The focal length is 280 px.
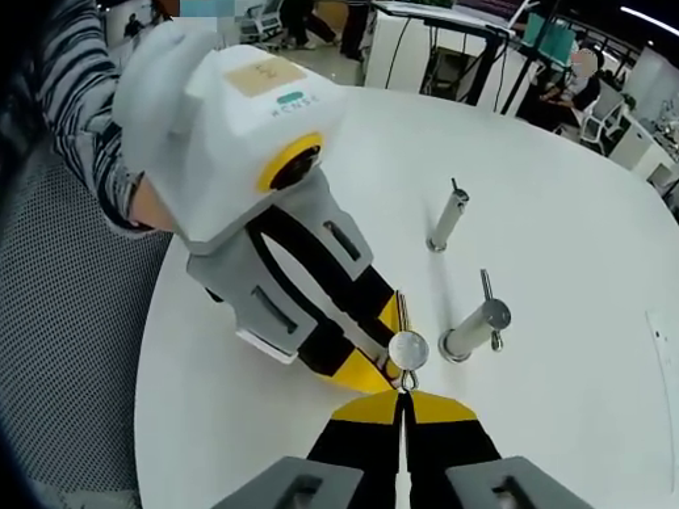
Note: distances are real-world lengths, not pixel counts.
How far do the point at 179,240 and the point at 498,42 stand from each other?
781 mm

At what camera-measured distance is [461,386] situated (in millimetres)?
165

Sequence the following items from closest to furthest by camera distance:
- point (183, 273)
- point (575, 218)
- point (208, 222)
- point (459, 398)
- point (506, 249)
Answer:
point (208, 222) < point (459, 398) < point (183, 273) < point (506, 249) < point (575, 218)

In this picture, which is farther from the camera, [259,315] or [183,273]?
[183,273]

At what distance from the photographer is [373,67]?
163.3 cm

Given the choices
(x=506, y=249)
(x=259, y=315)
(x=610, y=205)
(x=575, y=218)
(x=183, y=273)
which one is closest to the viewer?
(x=259, y=315)

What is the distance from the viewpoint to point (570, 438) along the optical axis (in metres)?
0.128

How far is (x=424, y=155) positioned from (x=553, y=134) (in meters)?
0.410

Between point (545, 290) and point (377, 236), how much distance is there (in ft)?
0.563

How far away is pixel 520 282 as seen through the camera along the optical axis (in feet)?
0.707

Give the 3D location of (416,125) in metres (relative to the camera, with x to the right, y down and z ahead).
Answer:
(0.105, -0.190, 0.363)

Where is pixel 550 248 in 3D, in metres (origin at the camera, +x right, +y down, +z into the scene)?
(0.230, -0.010, 0.242)

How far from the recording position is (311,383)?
6.60 inches

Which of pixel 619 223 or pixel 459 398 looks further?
pixel 619 223

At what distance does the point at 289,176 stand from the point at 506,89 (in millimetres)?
2074

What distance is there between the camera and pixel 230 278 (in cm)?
11.3

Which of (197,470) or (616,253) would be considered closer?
(197,470)

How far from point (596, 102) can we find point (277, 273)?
2710 millimetres

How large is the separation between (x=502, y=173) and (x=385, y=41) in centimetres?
174.1

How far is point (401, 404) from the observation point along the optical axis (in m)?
0.100

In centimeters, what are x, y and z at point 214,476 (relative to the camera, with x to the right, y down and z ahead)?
(-9.1, 14.0, 12.5)

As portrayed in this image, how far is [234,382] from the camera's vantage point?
16.5cm

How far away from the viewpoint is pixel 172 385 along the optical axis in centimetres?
15.9
